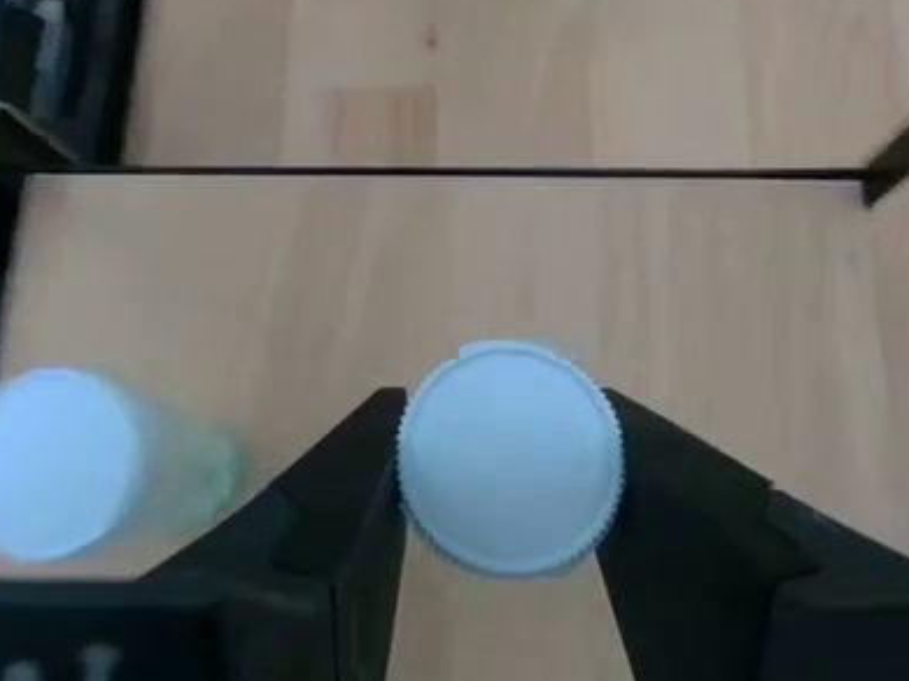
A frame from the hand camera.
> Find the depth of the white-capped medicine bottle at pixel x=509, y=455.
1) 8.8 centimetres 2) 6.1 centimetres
1) 8.8 centimetres
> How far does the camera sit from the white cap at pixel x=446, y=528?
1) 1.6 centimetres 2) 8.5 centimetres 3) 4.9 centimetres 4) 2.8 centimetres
2) 8.5 centimetres
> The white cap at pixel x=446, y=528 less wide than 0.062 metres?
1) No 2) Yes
2) Yes
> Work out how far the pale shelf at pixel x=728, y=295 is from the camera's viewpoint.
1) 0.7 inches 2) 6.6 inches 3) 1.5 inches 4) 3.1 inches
2) 6.6 inches
